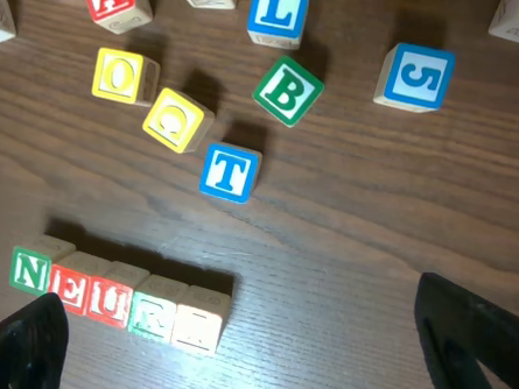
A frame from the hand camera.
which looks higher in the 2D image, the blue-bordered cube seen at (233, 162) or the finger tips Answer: In the 2D image, the blue-bordered cube seen at (233, 162) appears higher than the finger tips.
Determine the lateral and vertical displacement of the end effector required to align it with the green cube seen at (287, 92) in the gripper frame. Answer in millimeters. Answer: The in-plane displacement from the gripper axis to the green cube seen at (287, 92) amounts to 32 mm right and 26 mm up.
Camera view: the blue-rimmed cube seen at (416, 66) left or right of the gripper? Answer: Going by the photo, right.
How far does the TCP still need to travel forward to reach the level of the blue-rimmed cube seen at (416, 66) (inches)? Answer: Around 5.3 in to go.
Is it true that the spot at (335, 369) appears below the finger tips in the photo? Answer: Yes.
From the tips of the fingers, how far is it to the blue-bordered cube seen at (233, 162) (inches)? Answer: Close to 5.3 in.
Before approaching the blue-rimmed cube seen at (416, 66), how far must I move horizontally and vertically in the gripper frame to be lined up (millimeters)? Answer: Move the gripper 98 mm right and 42 mm up.
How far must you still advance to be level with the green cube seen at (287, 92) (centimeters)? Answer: Something like 14.1 cm.
